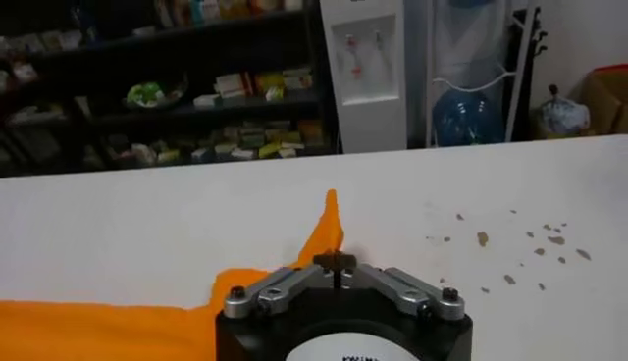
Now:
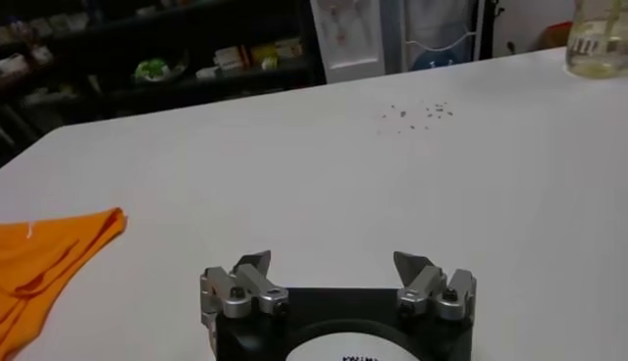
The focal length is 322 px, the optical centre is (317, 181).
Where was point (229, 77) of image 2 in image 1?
[229, 108]
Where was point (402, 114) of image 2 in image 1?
[482, 242]
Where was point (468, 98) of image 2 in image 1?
[611, 222]
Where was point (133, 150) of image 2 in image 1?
[32, 246]
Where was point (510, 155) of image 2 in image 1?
out of view
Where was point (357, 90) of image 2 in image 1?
[392, 174]
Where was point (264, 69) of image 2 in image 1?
[268, 100]
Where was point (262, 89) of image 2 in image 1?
[266, 121]
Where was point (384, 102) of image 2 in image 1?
[441, 207]
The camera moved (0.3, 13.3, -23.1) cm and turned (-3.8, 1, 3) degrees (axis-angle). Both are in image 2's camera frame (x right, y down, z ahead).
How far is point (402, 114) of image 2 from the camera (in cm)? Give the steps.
Match in image 1: (482, 242)
Lens distortion: small
Corrected for the turn = (482, 242) rotated by (3.8, -1, -3) degrees = (476, 211)
Shift in y = 211 - 114 = 97 px
Pixels from centre = 211 - 181 = 30 px
Depth = (focal length · move down - pixels from centre · move ahead) / shift = (322 · 13.3 - 30 · (-23.1)) / 97 = (4282.6 - (-693)) / 97 = 4975.6 / 97 = 51.3 cm
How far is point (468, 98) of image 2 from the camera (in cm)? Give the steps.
Match in image 1: (611, 222)
Lens distortion: small
Corrected for the turn = (611, 222) rotated by (3.8, -1, -3) degrees = (601, 185)
Shift in x = 601 - 468 = 133 px
Pixels from centre = 601 - 317 = 284 px
Depth = (focal length · move right - pixels from centre · move ahead) / shift = (322 · 0.3 - 284 · (-23.1)) / 133 = (96.6 - (-6560.4)) / 133 = 6657 / 133 = 50.1 cm
